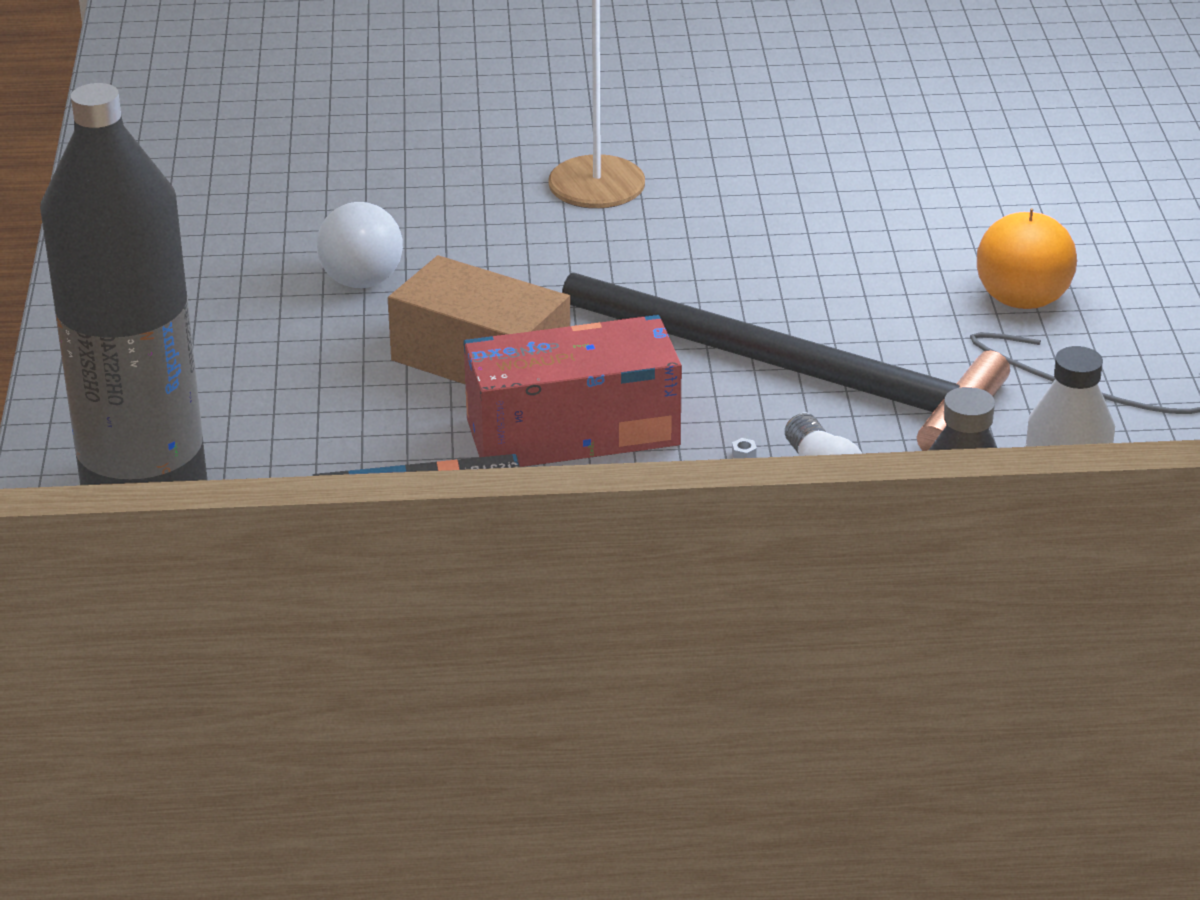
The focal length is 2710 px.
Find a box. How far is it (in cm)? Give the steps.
Pixel: (574, 391)
Opposite edges: (466, 406), (681, 379)
Span in the image = sqrt((681 - 466)**2 + (406 - 379)**2) = 217 px
Physical span ~ 15.4 cm
Depth = focal length * physical span / span in the image = 2710 * 15.4 / 217 = 192.3 cm
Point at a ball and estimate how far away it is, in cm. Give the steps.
Pixel: (359, 245)
Opposite edges: (340, 207), (378, 283)
Span in the image = sqrt((378 - 340)**2 + (283 - 207)**2) = 85 px
Physical span ~ 6.5 cm
Depth = focal length * physical span / span in the image = 2710 * 6.5 / 85 = 207.2 cm
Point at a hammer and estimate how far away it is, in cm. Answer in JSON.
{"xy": [791, 350], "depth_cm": 200.6}
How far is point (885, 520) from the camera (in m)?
1.161
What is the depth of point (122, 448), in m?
1.833
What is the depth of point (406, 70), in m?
2.418
